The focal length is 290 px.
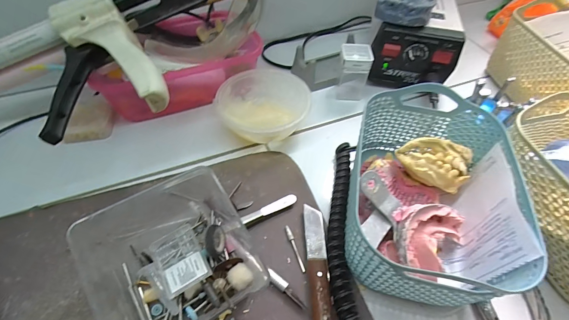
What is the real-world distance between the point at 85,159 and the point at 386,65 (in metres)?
0.442

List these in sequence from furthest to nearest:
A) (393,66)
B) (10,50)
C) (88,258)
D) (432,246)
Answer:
(393,66)
(10,50)
(432,246)
(88,258)

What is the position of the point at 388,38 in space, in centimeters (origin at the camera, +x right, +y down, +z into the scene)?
(12.5, -14.6, 35.5)

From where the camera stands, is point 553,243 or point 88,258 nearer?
point 88,258

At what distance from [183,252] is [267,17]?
398mm

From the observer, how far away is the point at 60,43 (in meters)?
0.276

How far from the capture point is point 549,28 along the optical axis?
14.27 inches

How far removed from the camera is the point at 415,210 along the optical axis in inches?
9.29

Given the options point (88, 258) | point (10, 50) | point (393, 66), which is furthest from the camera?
point (393, 66)

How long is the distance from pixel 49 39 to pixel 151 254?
0.727ft

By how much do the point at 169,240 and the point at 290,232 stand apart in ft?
0.338

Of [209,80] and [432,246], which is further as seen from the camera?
[209,80]

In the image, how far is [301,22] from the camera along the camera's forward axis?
1.671 feet

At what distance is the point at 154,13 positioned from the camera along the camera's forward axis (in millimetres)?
307

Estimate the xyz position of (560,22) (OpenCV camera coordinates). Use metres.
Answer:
(0.334, -0.167, 0.356)

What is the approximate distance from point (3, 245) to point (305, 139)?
296 mm

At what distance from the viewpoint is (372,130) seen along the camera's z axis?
30.4 cm

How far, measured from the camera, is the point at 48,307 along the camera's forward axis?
22.3 centimetres

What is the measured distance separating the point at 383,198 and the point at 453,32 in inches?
9.02

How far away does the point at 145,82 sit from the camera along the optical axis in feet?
0.783

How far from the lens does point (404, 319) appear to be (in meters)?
0.234

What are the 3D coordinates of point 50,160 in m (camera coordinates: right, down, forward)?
(-0.307, 0.000, 0.385)

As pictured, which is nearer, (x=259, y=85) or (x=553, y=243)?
(x=553, y=243)
